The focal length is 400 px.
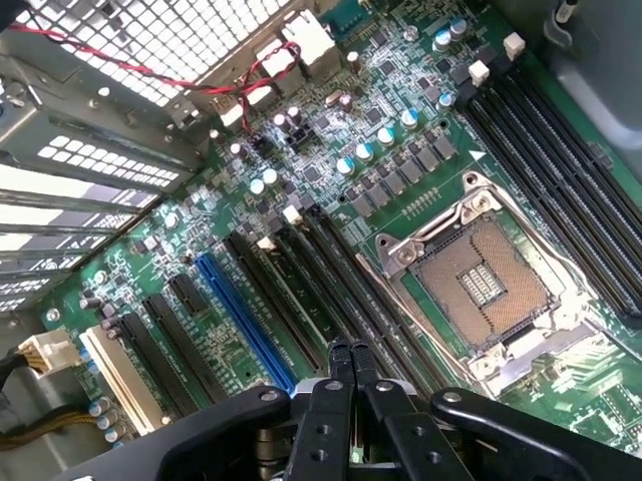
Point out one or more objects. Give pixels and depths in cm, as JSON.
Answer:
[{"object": "open CPU socket", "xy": [480, 282], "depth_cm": 20.4}]

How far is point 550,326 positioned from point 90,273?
0.26 metres

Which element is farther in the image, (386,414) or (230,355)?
(230,355)

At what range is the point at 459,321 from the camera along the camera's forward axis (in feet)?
0.67

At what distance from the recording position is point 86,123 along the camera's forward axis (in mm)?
143

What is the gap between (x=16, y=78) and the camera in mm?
122

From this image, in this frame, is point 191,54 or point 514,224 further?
point 514,224

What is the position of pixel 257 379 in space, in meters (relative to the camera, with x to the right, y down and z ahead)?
(-0.036, 0.077, 0.224)

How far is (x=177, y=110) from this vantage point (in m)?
0.20

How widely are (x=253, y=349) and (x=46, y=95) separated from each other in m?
0.15

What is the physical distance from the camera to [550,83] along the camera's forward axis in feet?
0.65

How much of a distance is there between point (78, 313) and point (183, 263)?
0.253 feet

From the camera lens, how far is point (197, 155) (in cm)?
22.5

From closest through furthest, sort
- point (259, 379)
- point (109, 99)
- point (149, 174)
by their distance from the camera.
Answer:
point (109, 99) < point (149, 174) < point (259, 379)

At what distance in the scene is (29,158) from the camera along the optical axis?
13.6 cm

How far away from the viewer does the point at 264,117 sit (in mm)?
223

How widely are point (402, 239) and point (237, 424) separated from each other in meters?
0.14

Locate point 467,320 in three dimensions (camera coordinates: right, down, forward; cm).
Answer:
(7.6, 3.9, 20.4)
